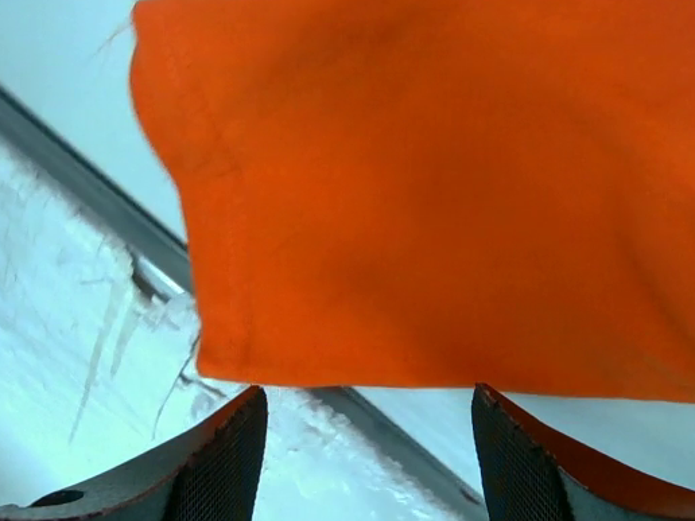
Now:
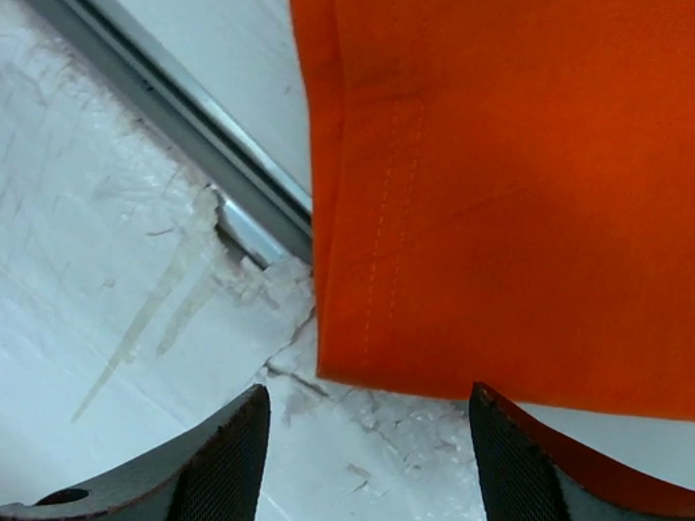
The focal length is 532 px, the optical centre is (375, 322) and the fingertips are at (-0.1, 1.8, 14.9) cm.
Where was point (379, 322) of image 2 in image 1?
[242, 333]
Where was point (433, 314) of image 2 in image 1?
[271, 322]
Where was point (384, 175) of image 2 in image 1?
[224, 228]
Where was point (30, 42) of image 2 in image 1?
[12, 167]
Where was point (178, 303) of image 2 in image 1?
[117, 334]
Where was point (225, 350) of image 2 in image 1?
[152, 367]
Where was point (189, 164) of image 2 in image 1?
[112, 234]
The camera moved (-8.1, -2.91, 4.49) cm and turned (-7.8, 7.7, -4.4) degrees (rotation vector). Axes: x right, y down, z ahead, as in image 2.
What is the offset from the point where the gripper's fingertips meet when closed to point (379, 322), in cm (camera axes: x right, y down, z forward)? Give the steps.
Same point in image 1: (242, 333)
Lens distortion: small
Corrected for the turn = (242, 333) rotated by (7.8, -7.7, 4.4) degrees = (164, 245)
Disparity in x = 164 − 379 = -215 px
Pixels from centre = 164 − 375 = -211 px
Depth = (focal length × move right − pixels from centre × move ahead) / disparity = (532 × (-8.1) − (-211) × 4.49) / (-215) = (-4309.2 − (-947.39)) / (-215) = -3361.81 / (-215) = 15.6 cm
Right of the camera = (x − centre x) × depth / focal length = (379 − 375) × 15.6 / 532 = 0.1 cm
Down from the camera = (y − centre y) × depth / focal length = (322 − 322) × 15.6 / 532 = 0.0 cm
Offset = (right, down, depth) − fingertips = (0.1, 0.0, 15.6) − (-0.1, 1.8, 14.9) = (0.2, -1.8, 0.7) cm
Would the fingertips close on that exact spot? no
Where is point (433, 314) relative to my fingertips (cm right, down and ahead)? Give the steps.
Same point in image 1: (271, 322)
Lens distortion: small
Corrected for the turn = (271, 322) rotated by (7.8, -7.7, 4.4) degrees = (196, 236)
Disparity in x = 196 − 433 = -237 px
Pixels from centre = 196 − 375 = -179 px
Depth = (focal length × move right − pixels from centre × move ahead) / disparity = (532 × (-8.1) − (-179) × 4.49) / (-237) = (-4309.2 − (-803.71)) / (-237) = -3505.49 / (-237) = 14.8 cm
Right of the camera = (x − centre x) × depth / focal length = (433 − 375) × 14.8 / 532 = 1.6 cm
Down from the camera = (y − centre y) × depth / focal length = (314 − 322) × 14.8 / 532 = -0.2 cm
Offset = (right, down, depth) − fingertips = (1.6, -0.2, 14.8) − (-0.1, 1.8, 14.9) = (1.7, -2.0, -0.1) cm
Would the fingertips close on that exact spot? maybe
